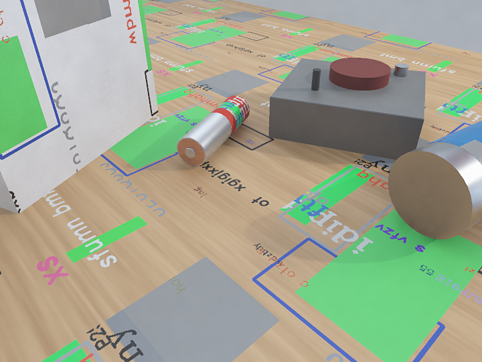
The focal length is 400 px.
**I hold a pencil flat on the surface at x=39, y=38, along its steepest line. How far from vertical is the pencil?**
0°

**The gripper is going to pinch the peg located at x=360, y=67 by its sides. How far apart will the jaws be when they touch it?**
43 mm

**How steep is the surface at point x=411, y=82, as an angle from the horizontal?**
0°

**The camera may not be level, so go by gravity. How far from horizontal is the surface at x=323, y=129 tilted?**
90°

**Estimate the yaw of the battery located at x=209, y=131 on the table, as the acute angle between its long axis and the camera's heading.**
25°

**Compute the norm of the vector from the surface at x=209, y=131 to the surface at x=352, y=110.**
92 mm

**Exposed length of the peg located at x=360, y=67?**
9 mm

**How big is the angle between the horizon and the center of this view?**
35°

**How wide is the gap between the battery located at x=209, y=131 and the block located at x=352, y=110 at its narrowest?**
20 mm

